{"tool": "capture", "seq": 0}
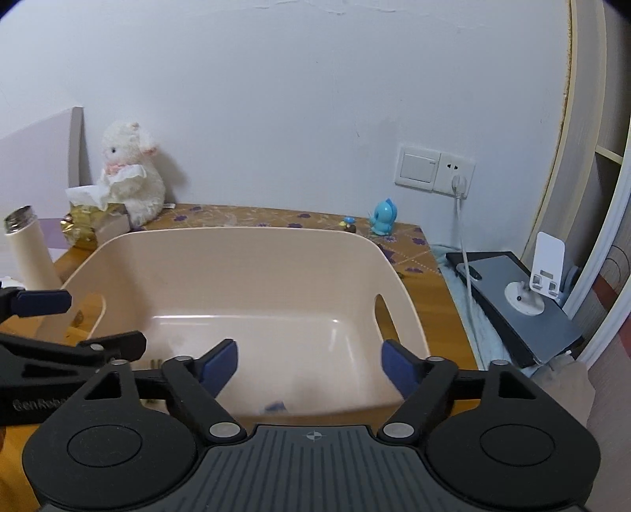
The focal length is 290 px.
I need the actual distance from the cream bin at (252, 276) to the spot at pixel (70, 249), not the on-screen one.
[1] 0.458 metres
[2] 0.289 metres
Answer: [1] 0.458 metres
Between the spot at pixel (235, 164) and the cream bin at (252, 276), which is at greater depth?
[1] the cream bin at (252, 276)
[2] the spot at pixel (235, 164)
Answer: [2] the spot at pixel (235, 164)
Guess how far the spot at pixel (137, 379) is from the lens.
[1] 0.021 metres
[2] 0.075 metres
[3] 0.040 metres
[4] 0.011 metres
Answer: [2] 0.075 metres
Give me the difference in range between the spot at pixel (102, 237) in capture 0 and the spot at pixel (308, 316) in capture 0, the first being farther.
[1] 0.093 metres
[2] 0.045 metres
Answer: [1] 0.093 metres
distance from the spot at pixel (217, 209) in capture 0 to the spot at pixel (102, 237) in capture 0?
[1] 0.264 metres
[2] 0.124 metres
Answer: [1] 0.264 metres
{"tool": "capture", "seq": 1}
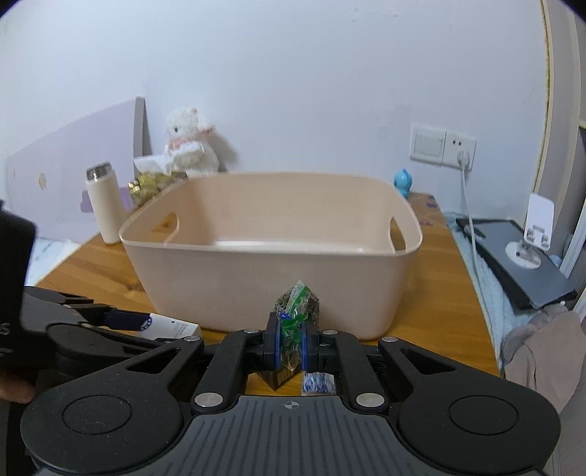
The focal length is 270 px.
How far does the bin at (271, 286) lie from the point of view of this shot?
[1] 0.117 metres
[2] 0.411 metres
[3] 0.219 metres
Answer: [3] 0.219 metres
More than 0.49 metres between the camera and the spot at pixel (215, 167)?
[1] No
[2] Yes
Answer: [2] Yes
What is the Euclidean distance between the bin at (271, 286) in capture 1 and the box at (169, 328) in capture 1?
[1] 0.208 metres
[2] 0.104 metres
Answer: [2] 0.104 metres
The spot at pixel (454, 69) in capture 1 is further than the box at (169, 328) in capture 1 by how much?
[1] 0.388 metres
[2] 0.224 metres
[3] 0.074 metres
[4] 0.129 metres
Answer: [2] 0.224 metres
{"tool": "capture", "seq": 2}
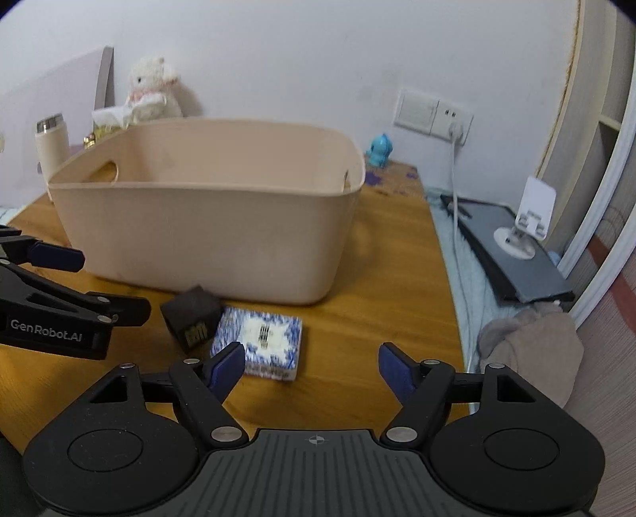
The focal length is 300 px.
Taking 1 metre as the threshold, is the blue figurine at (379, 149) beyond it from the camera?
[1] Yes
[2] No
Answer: [2] No
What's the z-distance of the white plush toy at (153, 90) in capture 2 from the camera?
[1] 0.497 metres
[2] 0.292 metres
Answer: [1] 0.497 metres
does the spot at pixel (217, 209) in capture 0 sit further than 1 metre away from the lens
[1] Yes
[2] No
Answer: [2] No
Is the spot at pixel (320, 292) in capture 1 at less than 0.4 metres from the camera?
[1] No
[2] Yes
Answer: [2] Yes
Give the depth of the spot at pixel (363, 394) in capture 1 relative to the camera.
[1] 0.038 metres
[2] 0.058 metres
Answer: [2] 0.058 metres
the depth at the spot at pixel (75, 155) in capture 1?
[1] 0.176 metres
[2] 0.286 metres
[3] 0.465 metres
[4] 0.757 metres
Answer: [4] 0.757 metres
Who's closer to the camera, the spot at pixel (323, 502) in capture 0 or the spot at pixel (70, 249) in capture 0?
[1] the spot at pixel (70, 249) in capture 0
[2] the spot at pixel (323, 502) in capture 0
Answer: [2] the spot at pixel (323, 502) in capture 0
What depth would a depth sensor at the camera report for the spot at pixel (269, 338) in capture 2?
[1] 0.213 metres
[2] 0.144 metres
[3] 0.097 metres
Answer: [1] 0.213 metres
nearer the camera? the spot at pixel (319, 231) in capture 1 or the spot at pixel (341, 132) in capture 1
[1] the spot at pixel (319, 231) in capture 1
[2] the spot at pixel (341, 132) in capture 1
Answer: [1] the spot at pixel (319, 231) in capture 1
